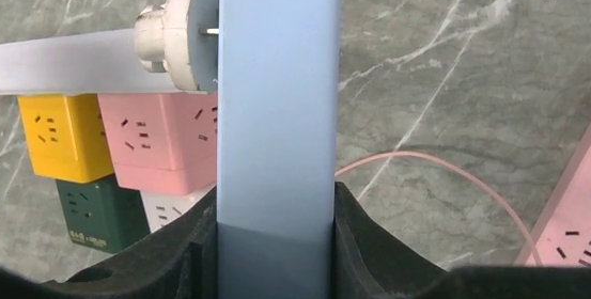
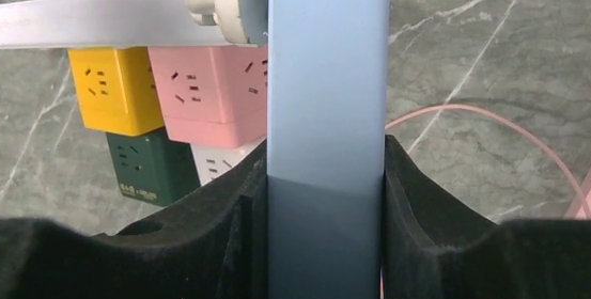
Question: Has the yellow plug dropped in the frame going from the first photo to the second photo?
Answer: No.

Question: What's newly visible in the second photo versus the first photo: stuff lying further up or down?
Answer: Down.

